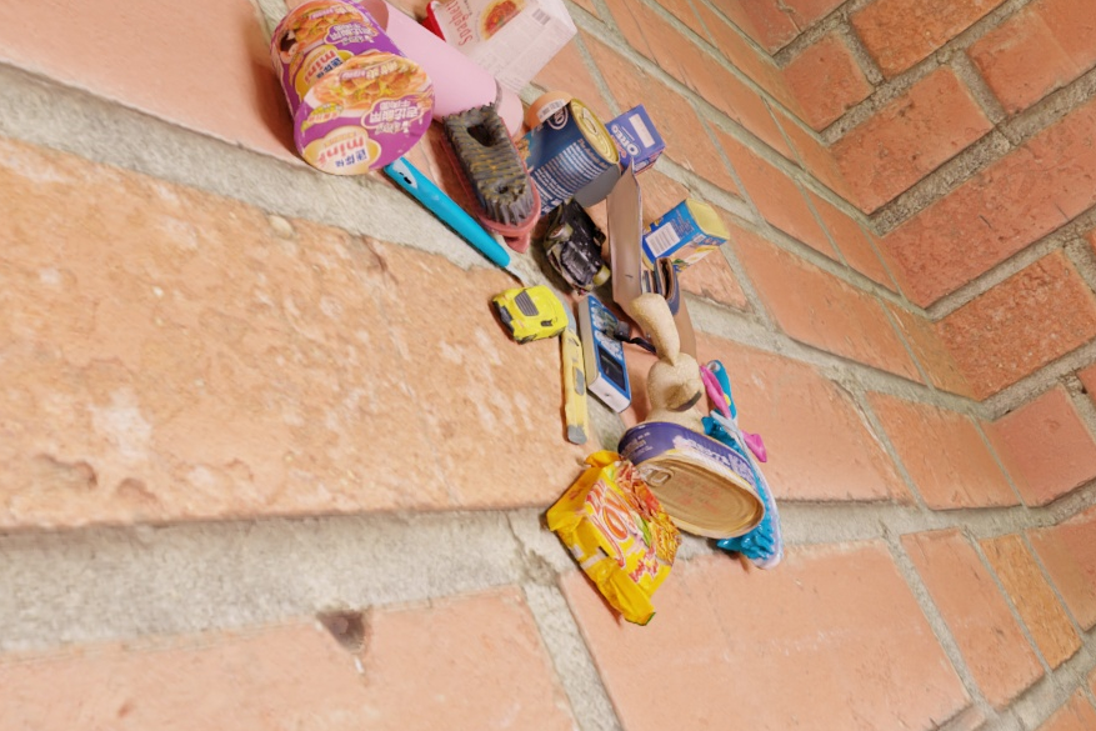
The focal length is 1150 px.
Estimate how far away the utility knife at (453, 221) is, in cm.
99.1
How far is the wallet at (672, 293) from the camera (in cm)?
122.3
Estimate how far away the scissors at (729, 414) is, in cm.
109.2
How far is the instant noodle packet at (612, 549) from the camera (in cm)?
88.7
